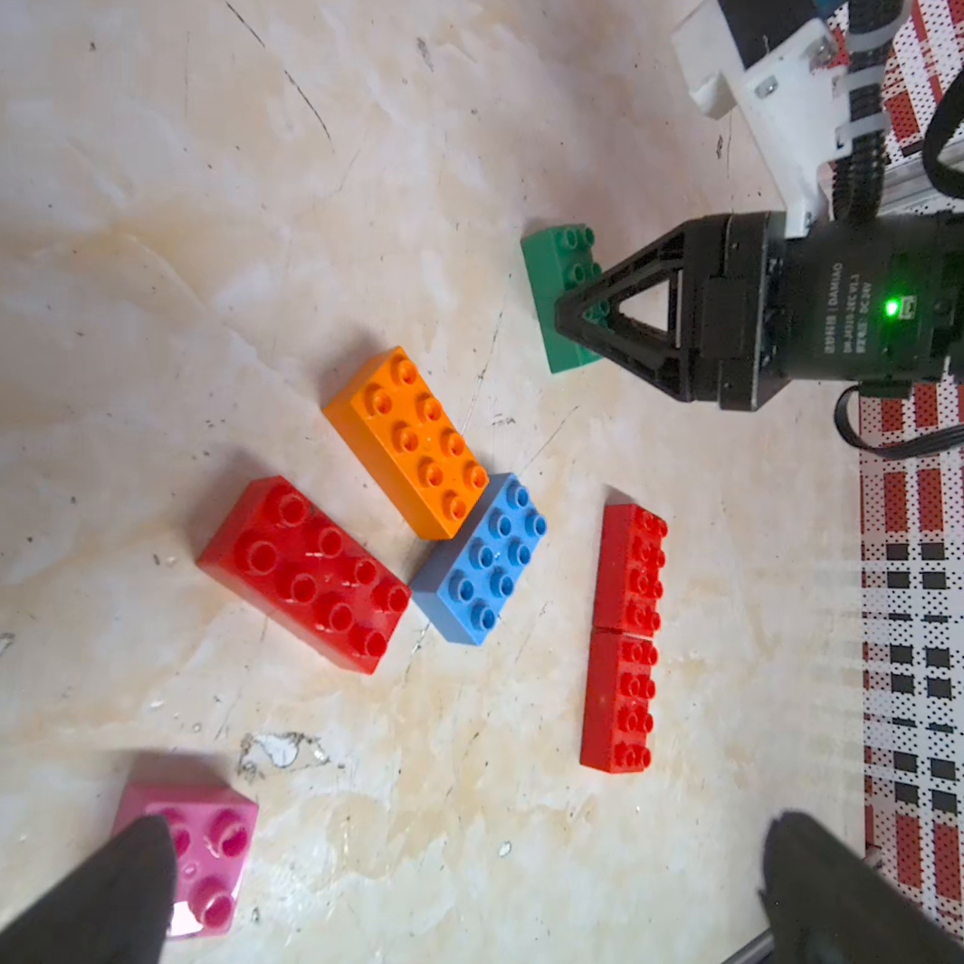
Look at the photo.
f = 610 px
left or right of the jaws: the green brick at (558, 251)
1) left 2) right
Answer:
2
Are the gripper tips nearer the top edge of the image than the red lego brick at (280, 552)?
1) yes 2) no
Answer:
2
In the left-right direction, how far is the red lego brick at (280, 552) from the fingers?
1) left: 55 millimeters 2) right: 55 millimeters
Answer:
1
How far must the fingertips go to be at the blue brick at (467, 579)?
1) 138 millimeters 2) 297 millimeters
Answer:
1
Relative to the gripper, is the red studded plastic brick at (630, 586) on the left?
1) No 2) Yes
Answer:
1
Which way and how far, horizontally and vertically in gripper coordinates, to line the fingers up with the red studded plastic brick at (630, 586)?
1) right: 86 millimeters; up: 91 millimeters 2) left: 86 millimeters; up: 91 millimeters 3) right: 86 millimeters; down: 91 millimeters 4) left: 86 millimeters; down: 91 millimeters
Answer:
3
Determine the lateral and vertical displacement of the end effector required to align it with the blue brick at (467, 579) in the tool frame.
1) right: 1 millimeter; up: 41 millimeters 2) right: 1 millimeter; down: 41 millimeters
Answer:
2
